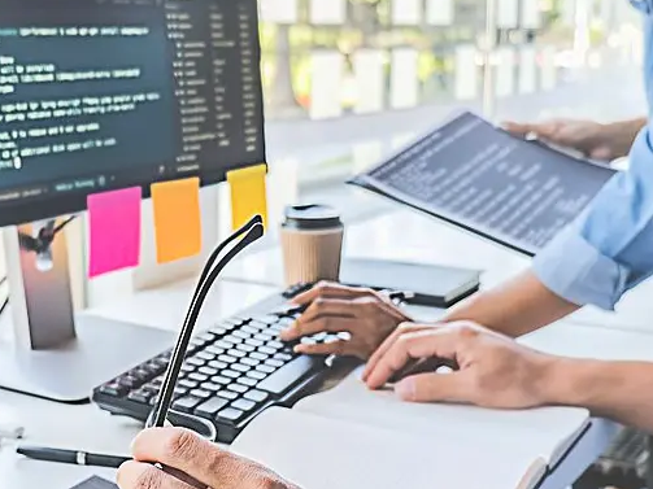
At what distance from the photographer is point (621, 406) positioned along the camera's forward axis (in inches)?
39.2

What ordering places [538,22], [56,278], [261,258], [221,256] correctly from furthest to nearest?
[538,22] > [261,258] > [56,278] > [221,256]

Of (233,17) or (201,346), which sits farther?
(233,17)

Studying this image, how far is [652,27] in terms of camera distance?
143 centimetres

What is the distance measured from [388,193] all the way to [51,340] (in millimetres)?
530

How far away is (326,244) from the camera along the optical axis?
132cm

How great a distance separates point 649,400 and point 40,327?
23.0 inches

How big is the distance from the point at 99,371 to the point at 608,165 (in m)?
1.01

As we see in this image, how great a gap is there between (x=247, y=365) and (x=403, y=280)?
463 mm

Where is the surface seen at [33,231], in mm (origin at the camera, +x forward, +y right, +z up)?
(1090, -293, 13)

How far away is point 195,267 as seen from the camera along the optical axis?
5.09 ft

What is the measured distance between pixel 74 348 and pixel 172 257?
0.15m

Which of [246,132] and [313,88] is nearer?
[246,132]

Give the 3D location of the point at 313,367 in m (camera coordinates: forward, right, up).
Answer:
(1.03, -0.01, -0.11)

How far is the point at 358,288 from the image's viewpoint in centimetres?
114

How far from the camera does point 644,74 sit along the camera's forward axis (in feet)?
4.94

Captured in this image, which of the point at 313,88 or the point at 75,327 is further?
the point at 313,88

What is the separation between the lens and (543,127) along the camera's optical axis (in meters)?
1.80

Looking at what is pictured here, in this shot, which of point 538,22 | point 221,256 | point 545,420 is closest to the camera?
point 221,256

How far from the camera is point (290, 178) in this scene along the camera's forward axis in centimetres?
186

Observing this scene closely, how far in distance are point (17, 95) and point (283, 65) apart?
35.9 inches

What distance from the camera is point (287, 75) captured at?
6.13 feet

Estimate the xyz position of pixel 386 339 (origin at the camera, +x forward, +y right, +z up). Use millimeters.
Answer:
(1069, 56, -91)
